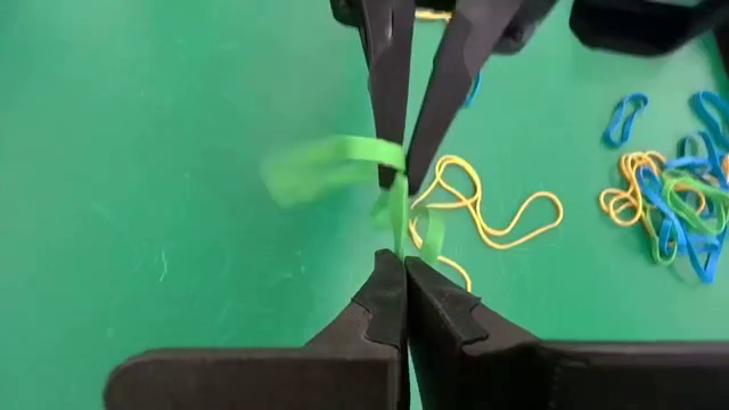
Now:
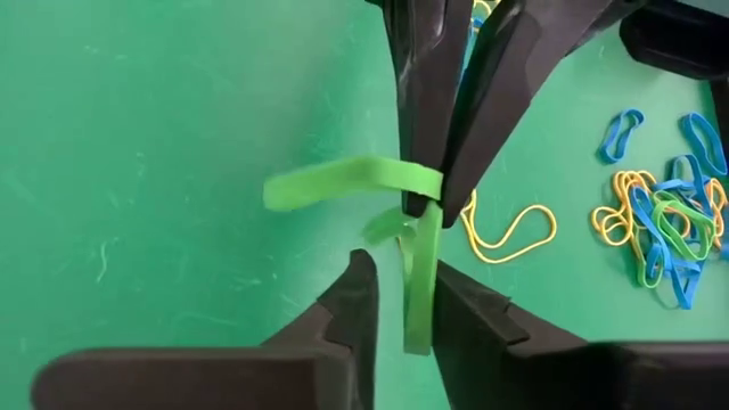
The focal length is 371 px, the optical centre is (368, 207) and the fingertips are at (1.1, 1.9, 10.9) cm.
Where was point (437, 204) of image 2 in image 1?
[404, 174]
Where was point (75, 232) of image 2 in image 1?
[142, 242]
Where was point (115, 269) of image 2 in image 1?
[174, 271]
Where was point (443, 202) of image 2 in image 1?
[408, 172]
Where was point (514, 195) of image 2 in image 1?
[519, 184]
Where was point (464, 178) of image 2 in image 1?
[423, 149]
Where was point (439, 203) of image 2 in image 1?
[405, 173]
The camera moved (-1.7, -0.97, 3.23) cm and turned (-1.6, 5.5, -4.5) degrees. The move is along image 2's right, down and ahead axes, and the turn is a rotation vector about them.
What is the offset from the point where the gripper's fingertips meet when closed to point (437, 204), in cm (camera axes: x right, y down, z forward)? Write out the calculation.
In image 1: (404, 174)
Lens distortion: small
With the camera's turn undone = (404, 174) rotated by (1.6, -5.5, 4.5) degrees = (371, 165)
Parallax in x = 371 − 437 = -66 px
Pixels from centre = 371 − 368 = 3 px
Depth = (focal length × move right − pixels from centre × move ahead) / parallax = (371 × (-1.7) − 3 × 3.23) / (-66) = (-630.7 − 9.69) / (-66) = -640.39 / (-66) = 9.7 cm
Right of the camera = (x − centre x) × depth / focal length = (437 − 368) × 9.7 / 371 = 1.8 cm
Down from the camera = (y − centre y) × depth / focal length = (204 − 207) × 9.7 / 371 = -0.1 cm
From the fingertips = (right, down, depth) − fingertips = (1.8, -0.1, 9.7) − (1.1, 1.9, 10.9) = (0.7, -2.0, -1.2) cm
If I closed now, would that point be between the fingertips? no
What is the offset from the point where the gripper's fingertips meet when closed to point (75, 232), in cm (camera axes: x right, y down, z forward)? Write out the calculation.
In image 1: (142, 242)
Lens distortion: small
With the camera's turn undone = (142, 242) rotated by (1.6, -5.5, 4.5) degrees = (89, 213)
Parallax in y = 213 − 232 = -19 px
Pixels from centre = 213 − 207 = 6 px
Depth = (focal length × move down − pixels from centre × move ahead) / parallax = (371 × (-0.97) − 6 × 3.23) / (-19) = (-359.87 − 19.38) / (-19) = -379.25 / (-19) = 20.0 cm
Right of the camera ≈ -16.1 cm
Down from the camera ≈ 1.4 cm
From the fingertips = (right, down, depth) − fingertips = (-16.1, 1.4, 20.0) − (1.1, 1.9, 10.9) = (-17.2, -0.5, 9.1) cm
If I closed now, would that point be between the fingertips? no
